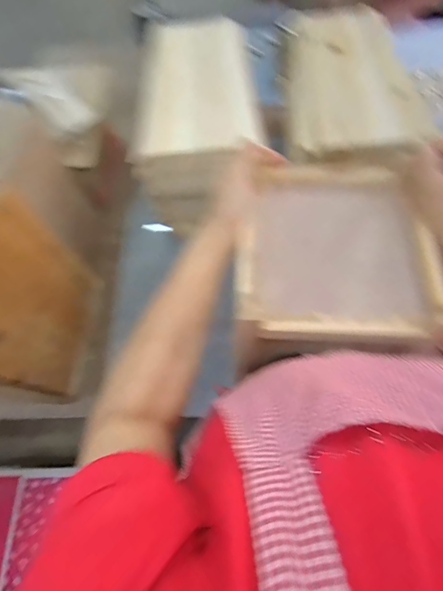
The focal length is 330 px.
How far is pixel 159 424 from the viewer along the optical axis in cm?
30.4

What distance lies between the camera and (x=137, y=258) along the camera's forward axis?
83.1 centimetres

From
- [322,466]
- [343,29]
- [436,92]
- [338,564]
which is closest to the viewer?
[338,564]

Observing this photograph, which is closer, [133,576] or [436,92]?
[133,576]

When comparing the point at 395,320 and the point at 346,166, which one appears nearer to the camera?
the point at 395,320

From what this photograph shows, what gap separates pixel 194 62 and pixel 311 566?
32.04 inches

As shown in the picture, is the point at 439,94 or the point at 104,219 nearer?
the point at 104,219

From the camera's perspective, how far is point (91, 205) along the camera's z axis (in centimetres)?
81.2

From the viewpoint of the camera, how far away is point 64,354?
2.402 feet

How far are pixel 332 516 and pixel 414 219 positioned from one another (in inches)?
12.60

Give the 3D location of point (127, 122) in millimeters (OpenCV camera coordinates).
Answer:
(-277, -512, 948)

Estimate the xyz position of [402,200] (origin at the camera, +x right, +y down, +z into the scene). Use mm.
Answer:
(209, -111, 373)

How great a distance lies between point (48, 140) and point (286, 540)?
81.3cm

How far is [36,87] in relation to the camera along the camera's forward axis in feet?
2.58

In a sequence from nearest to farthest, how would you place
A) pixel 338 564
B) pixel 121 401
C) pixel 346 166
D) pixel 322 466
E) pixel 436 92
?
pixel 338 564, pixel 322 466, pixel 121 401, pixel 346 166, pixel 436 92

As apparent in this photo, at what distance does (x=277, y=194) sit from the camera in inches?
15.81

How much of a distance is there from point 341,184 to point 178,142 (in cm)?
43.8

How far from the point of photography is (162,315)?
1.108ft

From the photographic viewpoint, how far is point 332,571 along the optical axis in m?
0.15

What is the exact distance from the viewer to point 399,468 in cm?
18.7

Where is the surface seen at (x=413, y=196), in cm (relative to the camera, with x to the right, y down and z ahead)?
(21.8, -11.3, 36.6)

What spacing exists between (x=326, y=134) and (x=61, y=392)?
29.39 inches
